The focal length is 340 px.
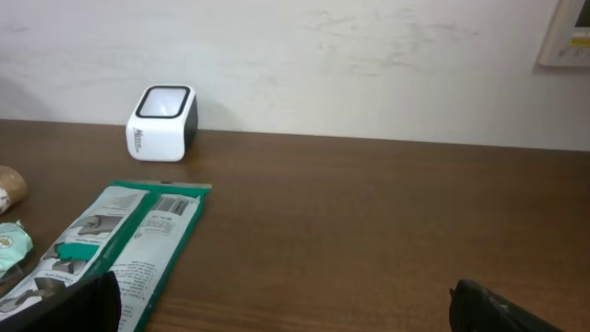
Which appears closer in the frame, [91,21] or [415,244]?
[415,244]

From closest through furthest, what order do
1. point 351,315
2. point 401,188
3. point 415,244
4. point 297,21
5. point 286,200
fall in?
point 351,315, point 415,244, point 286,200, point 401,188, point 297,21

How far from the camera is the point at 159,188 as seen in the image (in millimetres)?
427

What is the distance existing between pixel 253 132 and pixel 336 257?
0.345 meters

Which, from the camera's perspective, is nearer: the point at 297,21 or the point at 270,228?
the point at 270,228

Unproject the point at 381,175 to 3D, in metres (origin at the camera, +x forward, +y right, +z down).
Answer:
(0.503, 0.126, 0.015)

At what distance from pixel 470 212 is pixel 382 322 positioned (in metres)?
0.219

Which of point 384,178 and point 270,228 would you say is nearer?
point 270,228

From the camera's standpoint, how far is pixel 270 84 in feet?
1.935

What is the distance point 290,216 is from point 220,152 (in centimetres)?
20.3

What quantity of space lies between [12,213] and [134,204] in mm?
156

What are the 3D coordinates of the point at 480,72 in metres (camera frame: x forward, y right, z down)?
(0.550, 0.293, -0.148)

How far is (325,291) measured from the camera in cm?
31.0

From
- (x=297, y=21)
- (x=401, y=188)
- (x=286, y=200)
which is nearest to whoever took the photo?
(x=286, y=200)

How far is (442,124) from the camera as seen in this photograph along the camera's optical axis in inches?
23.47

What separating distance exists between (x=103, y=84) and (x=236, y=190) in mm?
373

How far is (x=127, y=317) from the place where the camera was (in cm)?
26.1

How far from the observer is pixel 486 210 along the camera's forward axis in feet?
1.436

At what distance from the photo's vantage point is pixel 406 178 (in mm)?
502

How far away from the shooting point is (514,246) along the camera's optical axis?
14.86 inches

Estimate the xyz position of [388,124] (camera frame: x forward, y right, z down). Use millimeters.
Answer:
(605, 164, -72)

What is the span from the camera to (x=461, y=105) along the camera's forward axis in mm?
579

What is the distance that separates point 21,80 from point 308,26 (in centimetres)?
56.4
